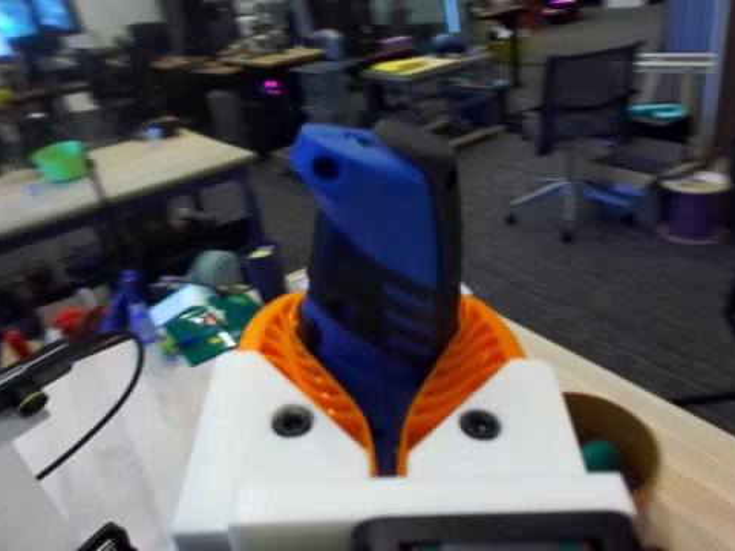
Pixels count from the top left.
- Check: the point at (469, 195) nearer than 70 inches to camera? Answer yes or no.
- no
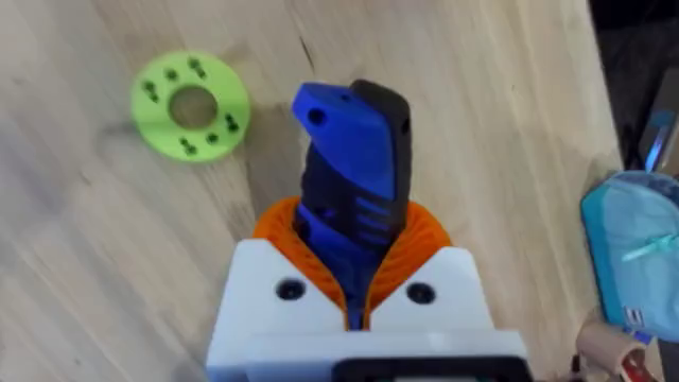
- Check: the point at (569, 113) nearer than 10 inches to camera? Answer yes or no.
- no
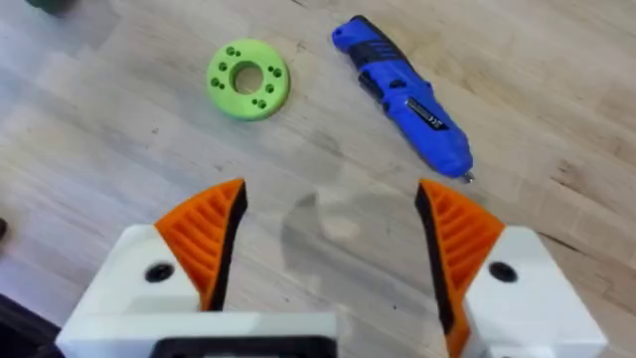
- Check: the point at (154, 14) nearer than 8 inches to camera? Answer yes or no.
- no
